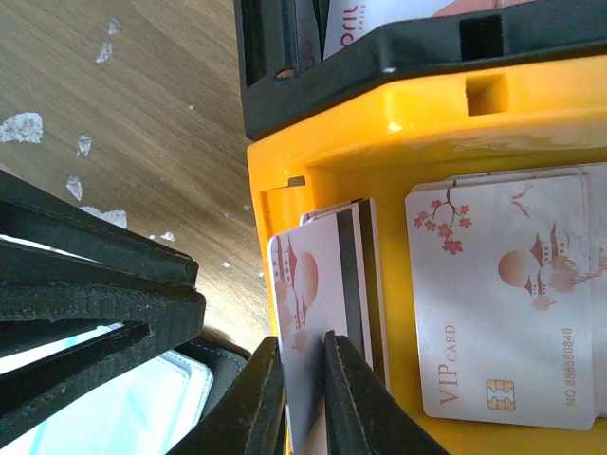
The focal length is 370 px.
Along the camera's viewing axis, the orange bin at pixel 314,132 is 8.5 centimeters out.
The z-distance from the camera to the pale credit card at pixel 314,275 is 8.9 centimeters.
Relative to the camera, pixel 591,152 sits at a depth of 11.8 centimeters.
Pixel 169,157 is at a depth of 15.4 centimeters.
